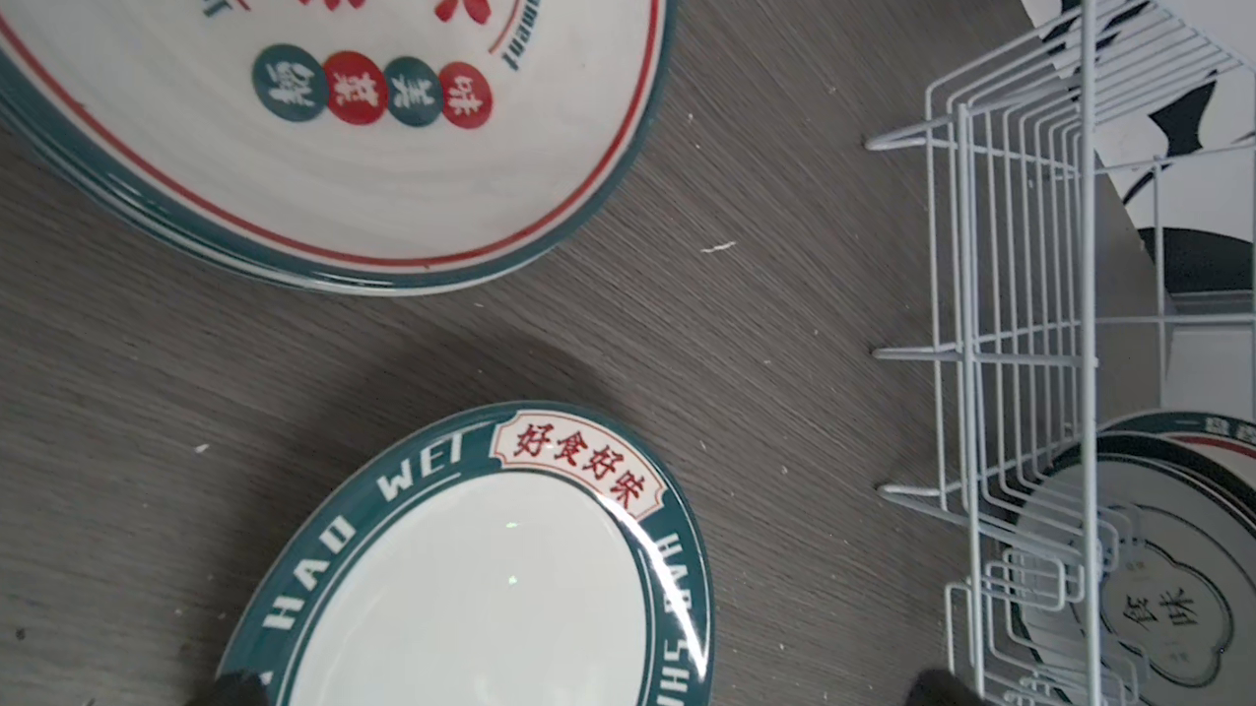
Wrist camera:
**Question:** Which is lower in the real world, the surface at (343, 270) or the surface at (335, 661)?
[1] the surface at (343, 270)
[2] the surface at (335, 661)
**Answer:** [2]

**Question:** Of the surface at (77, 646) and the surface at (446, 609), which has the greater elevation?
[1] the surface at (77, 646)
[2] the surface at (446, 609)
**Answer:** [2]

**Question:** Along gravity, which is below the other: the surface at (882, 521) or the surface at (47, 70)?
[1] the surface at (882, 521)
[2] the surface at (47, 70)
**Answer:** [1]

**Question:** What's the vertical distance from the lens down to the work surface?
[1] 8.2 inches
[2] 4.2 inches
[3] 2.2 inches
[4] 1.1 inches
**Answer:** [1]

